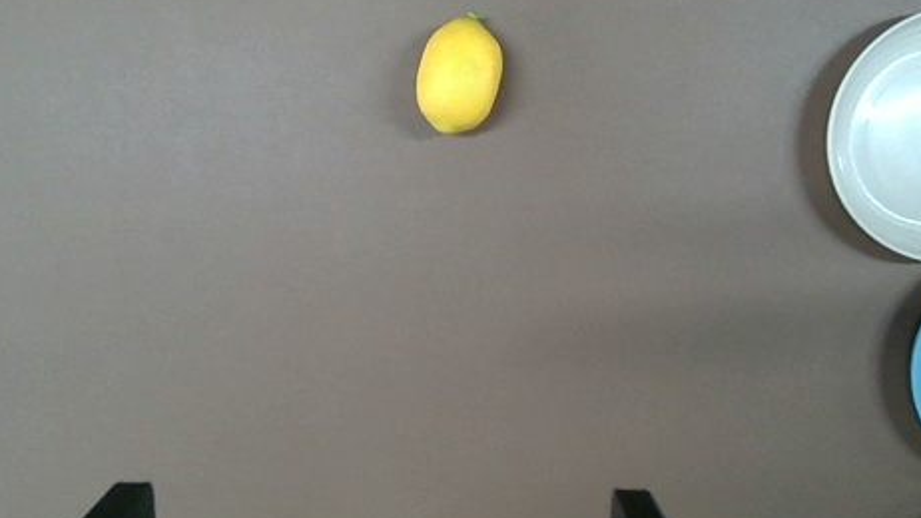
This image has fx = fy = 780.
Operator: In this image, is the lemon seen at <459, 72> narrower than 1.1 inches? Return a boolean.
Robot: false
